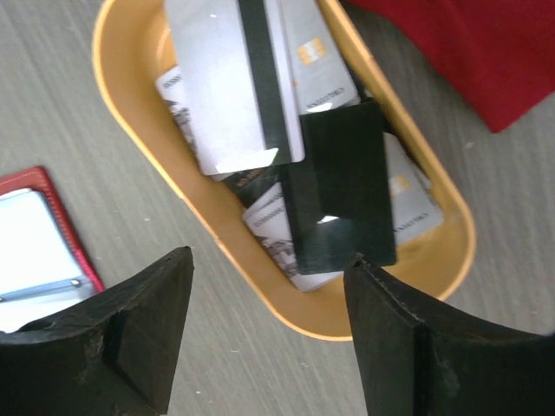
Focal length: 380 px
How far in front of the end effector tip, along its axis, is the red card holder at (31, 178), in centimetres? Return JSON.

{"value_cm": 8.4}

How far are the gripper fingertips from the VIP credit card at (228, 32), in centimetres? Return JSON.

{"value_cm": 10.5}

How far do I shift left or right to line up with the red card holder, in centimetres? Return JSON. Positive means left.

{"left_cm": 14.8}

